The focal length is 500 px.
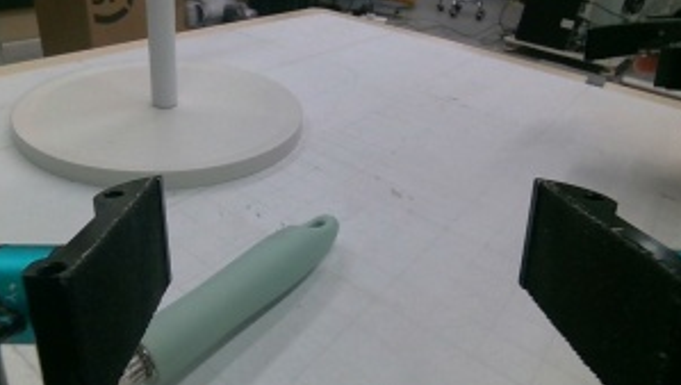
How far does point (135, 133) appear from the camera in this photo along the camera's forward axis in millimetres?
323

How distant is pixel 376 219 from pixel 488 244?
6.4 cm

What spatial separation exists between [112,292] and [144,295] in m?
0.013

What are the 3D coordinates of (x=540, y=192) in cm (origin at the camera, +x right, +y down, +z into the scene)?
(4.1, 0.0, 10.4)

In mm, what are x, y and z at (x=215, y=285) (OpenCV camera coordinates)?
(-50, 37, 194)

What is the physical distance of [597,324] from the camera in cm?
8.7

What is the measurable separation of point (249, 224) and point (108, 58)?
0.309m

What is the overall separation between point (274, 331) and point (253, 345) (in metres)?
0.011

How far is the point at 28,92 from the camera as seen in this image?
0.356 metres

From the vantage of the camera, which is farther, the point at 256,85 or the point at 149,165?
the point at 256,85

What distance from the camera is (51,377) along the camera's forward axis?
6.6 cm

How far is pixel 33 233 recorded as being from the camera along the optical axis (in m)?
0.240

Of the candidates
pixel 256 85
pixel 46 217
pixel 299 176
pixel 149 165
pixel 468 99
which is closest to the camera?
pixel 46 217

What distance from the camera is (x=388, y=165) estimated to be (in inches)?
13.92

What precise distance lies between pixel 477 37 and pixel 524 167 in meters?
3.222

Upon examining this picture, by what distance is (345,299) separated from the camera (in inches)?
9.23

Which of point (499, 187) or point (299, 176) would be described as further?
point (499, 187)

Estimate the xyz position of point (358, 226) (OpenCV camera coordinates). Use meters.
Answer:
(0.010, 0.019, 0.286)

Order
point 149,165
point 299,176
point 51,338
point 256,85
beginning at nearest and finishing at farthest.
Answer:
point 51,338, point 149,165, point 299,176, point 256,85

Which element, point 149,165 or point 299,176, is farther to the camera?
point 299,176

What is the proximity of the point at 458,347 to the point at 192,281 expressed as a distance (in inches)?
4.87

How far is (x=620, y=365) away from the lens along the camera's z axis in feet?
0.265

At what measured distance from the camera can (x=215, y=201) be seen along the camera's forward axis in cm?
28.7
